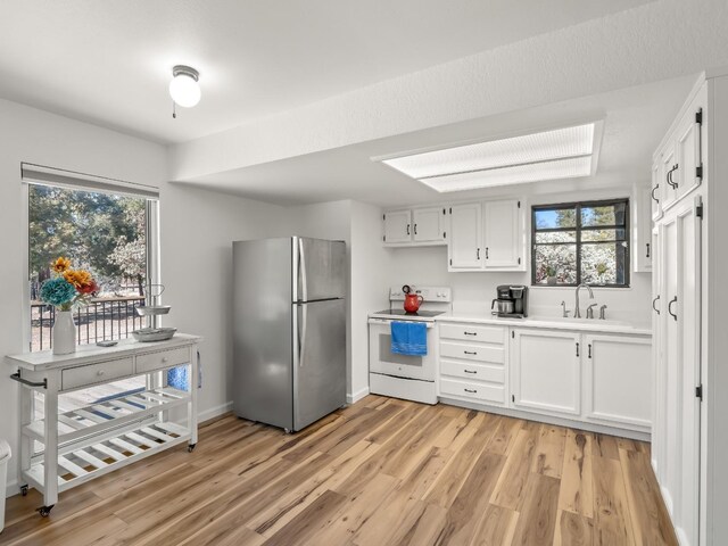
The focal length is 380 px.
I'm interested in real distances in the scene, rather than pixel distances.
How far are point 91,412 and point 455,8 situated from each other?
3.37m

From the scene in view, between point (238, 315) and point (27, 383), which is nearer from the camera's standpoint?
point (27, 383)

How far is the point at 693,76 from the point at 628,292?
2605 millimetres

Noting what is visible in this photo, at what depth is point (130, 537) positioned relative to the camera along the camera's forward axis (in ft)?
6.52

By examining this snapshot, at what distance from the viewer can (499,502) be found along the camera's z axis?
2289 millimetres

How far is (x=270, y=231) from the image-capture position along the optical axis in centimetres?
434

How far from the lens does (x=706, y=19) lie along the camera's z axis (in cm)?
145

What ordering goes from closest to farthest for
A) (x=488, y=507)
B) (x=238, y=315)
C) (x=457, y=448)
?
(x=488, y=507)
(x=457, y=448)
(x=238, y=315)

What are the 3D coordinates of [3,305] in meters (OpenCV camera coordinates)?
(-2.22, 0.20, 2.35)

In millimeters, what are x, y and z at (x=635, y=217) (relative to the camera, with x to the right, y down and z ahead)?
(2377, -483, 3344)

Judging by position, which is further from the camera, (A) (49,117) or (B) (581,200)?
(B) (581,200)

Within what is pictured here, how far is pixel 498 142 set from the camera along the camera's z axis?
87.7 inches

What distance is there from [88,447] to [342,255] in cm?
255

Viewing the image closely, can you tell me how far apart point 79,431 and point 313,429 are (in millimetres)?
1706

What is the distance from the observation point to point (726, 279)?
56.7 inches

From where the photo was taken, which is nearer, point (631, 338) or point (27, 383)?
point (27, 383)

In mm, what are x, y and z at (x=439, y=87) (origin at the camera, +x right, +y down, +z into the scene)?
(392, -963, 1976)

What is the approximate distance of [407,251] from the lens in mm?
4758

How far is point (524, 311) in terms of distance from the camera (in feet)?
12.7

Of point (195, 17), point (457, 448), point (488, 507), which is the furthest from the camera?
point (457, 448)

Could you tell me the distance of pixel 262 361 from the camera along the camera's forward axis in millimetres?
3420

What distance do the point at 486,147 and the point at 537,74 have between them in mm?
590

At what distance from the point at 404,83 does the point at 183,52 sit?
3.68ft
